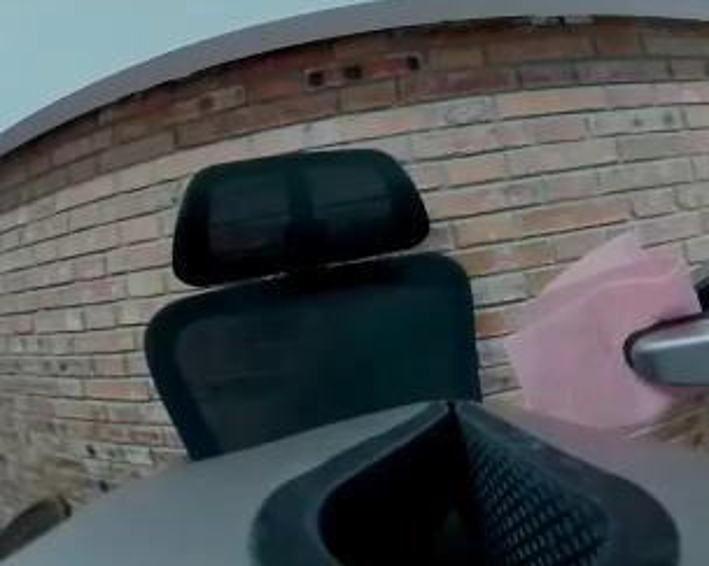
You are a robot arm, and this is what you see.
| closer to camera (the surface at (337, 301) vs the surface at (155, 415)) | surface at (337, 301) |
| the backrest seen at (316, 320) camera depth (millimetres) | 624 |
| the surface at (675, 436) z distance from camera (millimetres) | 659 |
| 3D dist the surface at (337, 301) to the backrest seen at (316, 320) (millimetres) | 49 |
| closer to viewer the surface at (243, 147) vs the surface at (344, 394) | surface at (344, 394) |
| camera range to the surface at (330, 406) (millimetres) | 591 |
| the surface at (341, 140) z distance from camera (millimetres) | 682 |
